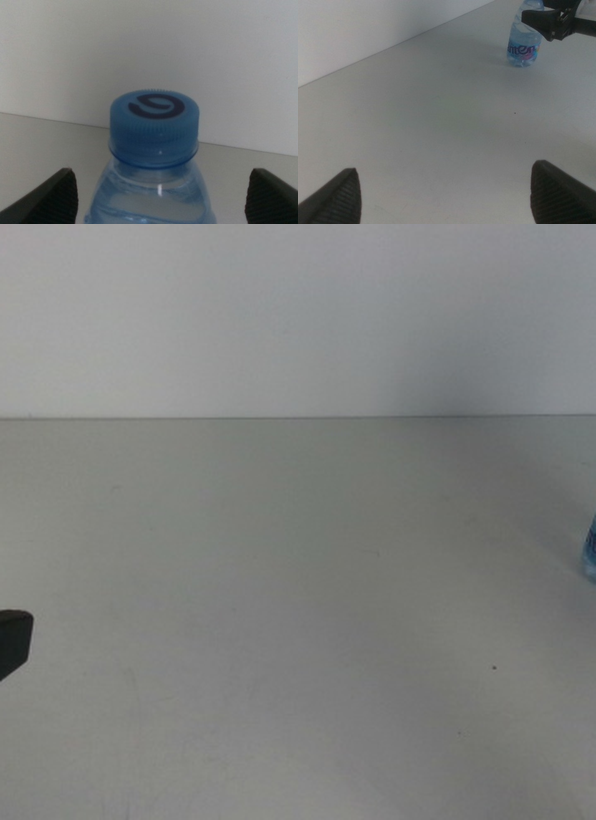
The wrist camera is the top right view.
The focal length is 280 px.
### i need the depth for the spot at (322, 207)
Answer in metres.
About 0.083 m from the camera.

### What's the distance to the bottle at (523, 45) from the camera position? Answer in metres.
Roughly 0.564 m from the viewpoint.

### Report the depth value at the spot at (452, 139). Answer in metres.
I'd estimate 0.488 m.

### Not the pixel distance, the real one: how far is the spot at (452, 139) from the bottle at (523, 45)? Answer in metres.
About 0.241 m, straight-line.

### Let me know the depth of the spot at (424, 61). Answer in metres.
Looks like 0.640 m.

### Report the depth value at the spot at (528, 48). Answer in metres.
Somewhere near 0.566 m.

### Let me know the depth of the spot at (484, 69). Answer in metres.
The camera is 0.612 m from the spot at (484, 69).

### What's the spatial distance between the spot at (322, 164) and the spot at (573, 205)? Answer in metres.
The distance is about 0.455 m.

